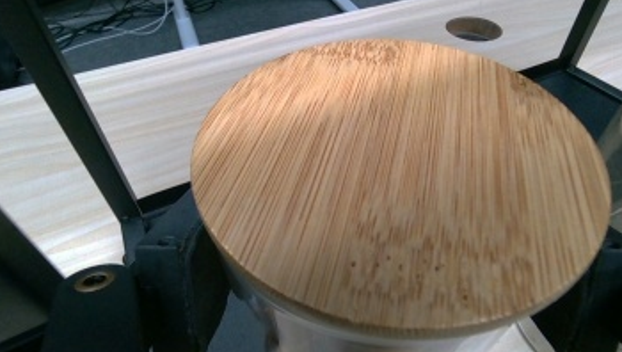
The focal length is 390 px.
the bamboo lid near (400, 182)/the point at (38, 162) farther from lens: The point at (38, 162).
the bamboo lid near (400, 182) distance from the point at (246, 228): 2.1 centimetres.
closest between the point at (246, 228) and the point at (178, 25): The point at (246, 228).
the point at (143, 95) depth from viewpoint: 29.2 centimetres.
